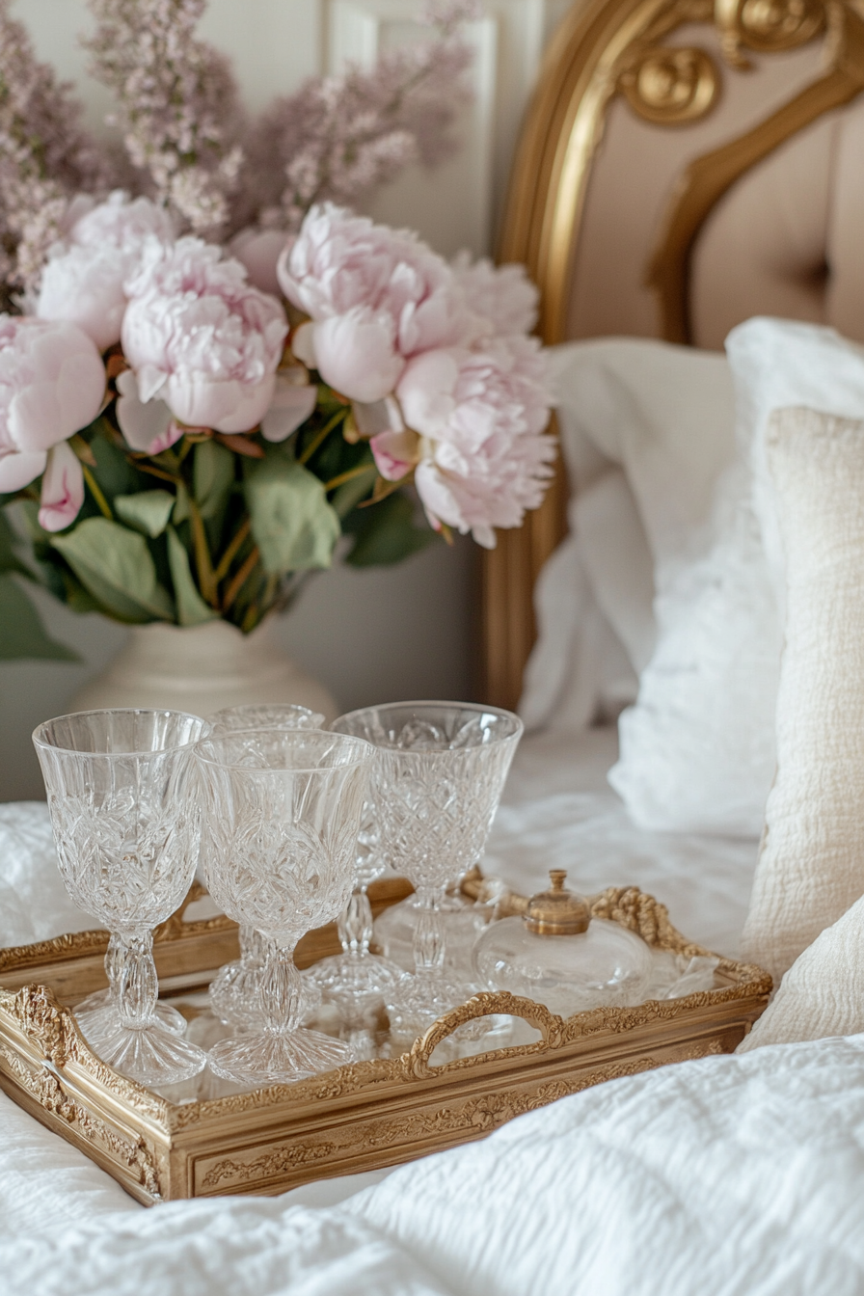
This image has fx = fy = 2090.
real length of the crystal goblet near (127,863)	7.0 inches
the pink peony flower near (475,433)_width	4.5 inches
the glass lidded dish grasp width	3.5 inches
